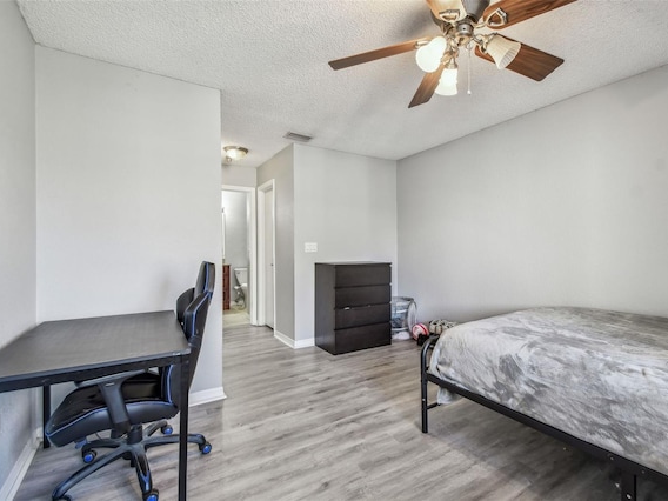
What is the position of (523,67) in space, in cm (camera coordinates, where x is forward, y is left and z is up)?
(186, -112, 108)

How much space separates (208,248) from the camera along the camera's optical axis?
2674 mm

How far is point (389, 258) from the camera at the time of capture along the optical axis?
4.76 metres

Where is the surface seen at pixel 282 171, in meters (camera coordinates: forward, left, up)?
(4.32, 0.67, 1.06)

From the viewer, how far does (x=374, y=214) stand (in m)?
4.64

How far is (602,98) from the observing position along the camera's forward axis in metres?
2.56

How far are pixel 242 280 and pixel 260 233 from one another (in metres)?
2.32

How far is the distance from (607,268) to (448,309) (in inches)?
67.8

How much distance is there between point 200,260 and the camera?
2643 mm

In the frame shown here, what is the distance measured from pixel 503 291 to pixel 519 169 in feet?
4.10

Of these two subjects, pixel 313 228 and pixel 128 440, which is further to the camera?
pixel 313 228

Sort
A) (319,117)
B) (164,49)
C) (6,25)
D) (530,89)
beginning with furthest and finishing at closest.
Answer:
(319,117)
(530,89)
(164,49)
(6,25)

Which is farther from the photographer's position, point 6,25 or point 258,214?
point 258,214

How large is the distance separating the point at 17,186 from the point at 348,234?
323 centimetres

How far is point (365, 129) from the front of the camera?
3.57 meters

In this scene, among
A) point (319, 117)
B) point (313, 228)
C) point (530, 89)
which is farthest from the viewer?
point (313, 228)

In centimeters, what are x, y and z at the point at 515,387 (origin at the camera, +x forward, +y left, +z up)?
(168, -97, -73)

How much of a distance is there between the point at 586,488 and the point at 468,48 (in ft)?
7.83

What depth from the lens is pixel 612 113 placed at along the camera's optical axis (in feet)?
8.24

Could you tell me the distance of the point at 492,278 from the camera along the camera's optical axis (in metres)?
3.45

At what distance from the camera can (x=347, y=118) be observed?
325 centimetres

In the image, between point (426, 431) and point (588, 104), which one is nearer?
point (426, 431)

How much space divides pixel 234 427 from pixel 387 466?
1085mm
